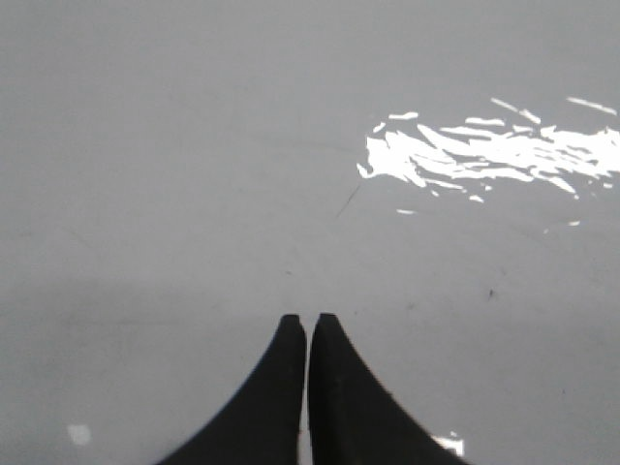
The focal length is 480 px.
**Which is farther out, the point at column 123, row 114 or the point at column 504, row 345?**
For the point at column 123, row 114 versus the point at column 504, row 345, the deeper object is the point at column 123, row 114.

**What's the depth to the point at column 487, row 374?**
The estimated depth of the point at column 487, row 374 from the camera is 17.9 cm.

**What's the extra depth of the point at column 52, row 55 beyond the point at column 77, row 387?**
The front-to-back separation from the point at column 77, row 387 back to the point at column 52, row 55 is 4.9 cm.

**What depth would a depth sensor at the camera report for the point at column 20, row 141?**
In this image, the depth of the point at column 20, row 141 is roughly 21.4 cm.

